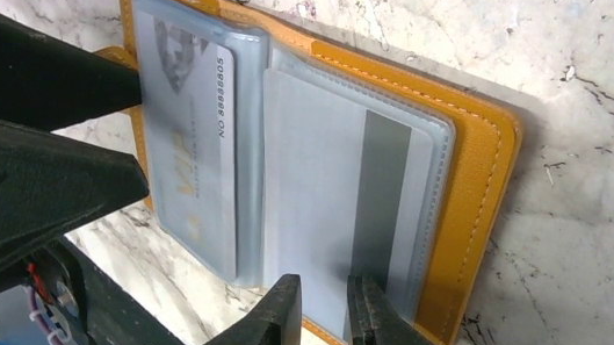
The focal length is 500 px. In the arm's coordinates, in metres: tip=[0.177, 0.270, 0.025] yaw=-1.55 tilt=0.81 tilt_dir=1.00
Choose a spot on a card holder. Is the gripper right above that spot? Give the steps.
Card holder: pixel (490, 173)
Where the gripper would land: (342, 275)
Offset right in the picture ≈ 0.042 m
Offset up in the picture ≈ 0.043 m
Picture right, in the arm's axes = (cos(yaw), sin(yaw)) = (cos(-1.55), sin(-1.55)) = (0.021, -1.000)
Picture up, in the arm's axes = (-sin(yaw), cos(yaw)) = (1.000, 0.021)
Move = offset right * picture right + offset up * picture up = 0.042 * (0.021, -1.000) + 0.043 * (1.000, 0.021) = (0.044, -0.041) m
New position = tip + move = (0.177, 0.270) + (0.044, -0.041) = (0.221, 0.229) m
Distance to move = sqrt(0.044^2 + (-0.041)^2) = 0.060 m
Lined up (within 0.02 m)? 0.060 >= 0.02, so no
